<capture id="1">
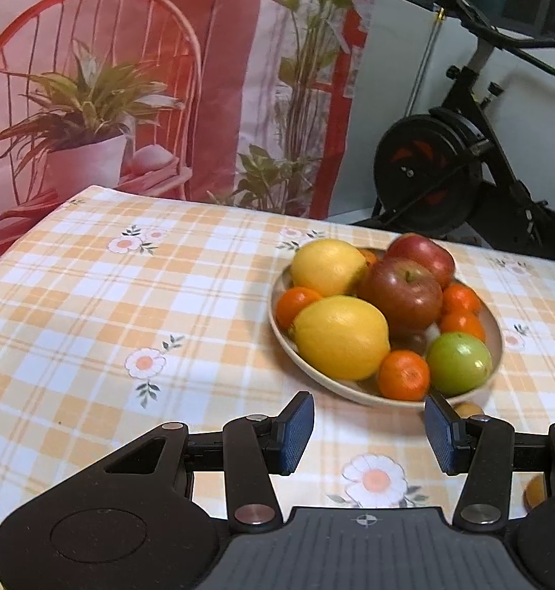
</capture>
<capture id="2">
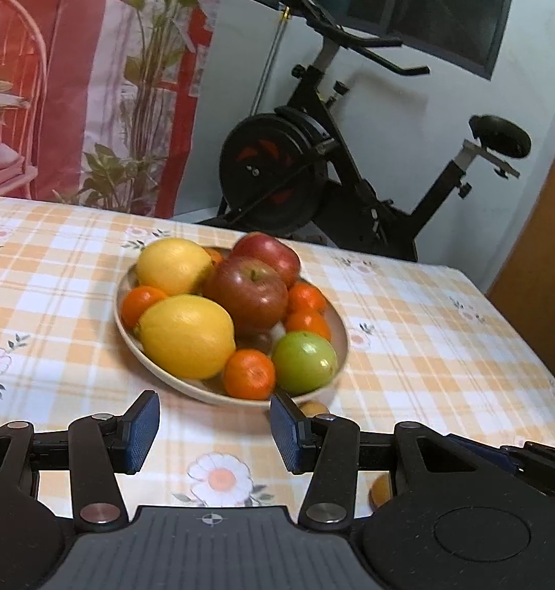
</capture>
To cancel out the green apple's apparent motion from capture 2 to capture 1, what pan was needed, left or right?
Right
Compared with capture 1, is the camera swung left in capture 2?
No
